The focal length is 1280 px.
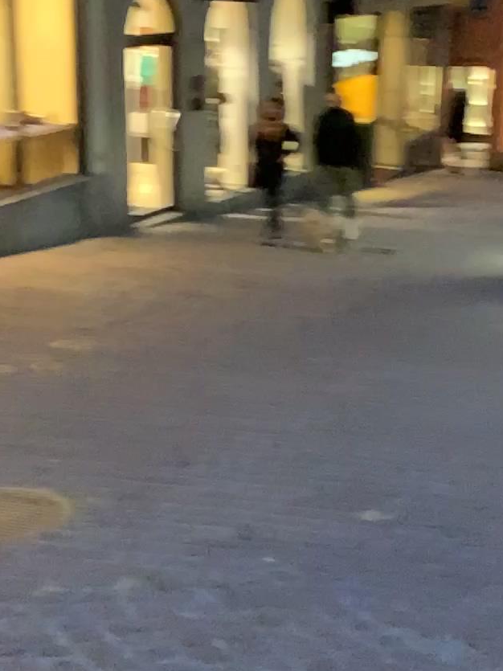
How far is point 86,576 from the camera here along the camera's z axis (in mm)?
3506

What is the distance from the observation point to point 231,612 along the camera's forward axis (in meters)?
3.25

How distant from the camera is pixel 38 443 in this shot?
4.93 meters

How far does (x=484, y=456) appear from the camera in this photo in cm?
473

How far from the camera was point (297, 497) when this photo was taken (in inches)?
165
